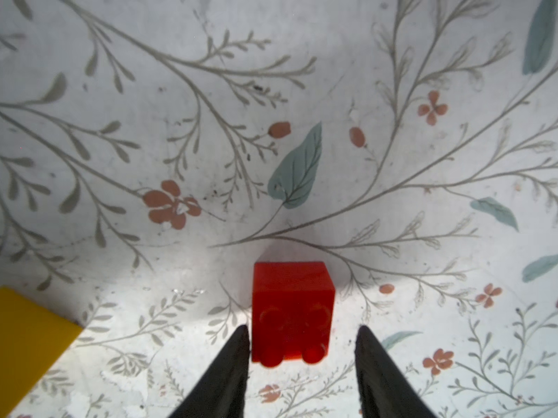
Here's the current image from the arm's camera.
**Question:** For the yellow block located at [44, 338] to be kept by the crop, which half of the frame should be trimmed off, left or right?
**Answer:** right

**Question:** Picture this frame reflected across its horizontal center line. On which side of the red lego brick located at [293, 288], left or right, does the yellow block located at [44, 338] land?
**Answer:** left

